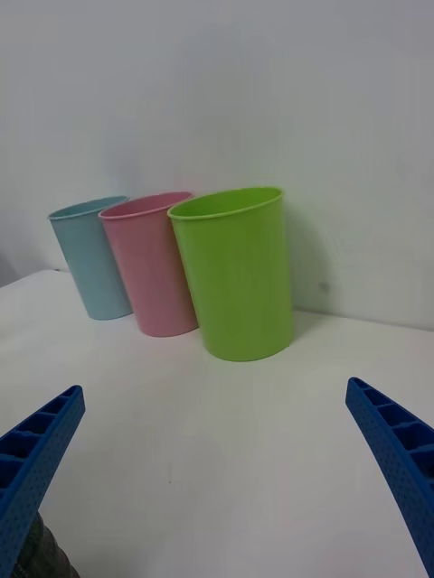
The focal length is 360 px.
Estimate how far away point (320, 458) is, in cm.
35.8
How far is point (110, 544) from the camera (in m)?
0.32
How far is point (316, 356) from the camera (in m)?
0.51
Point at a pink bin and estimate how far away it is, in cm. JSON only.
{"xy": [153, 265], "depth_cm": 57.8}
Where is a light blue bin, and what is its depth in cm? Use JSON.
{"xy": [89, 257], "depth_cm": 68.4}
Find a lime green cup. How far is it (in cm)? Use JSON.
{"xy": [237, 270], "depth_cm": 46.9}
